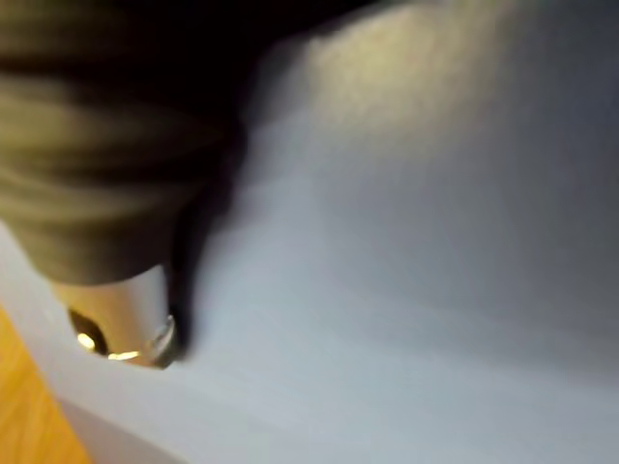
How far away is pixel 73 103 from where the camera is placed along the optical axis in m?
0.087

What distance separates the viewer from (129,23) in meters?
0.073

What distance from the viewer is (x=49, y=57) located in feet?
0.254

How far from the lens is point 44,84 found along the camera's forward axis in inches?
3.23

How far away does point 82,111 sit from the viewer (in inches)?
3.52

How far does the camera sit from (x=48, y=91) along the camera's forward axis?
8.2 cm

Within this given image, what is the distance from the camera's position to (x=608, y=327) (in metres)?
0.106
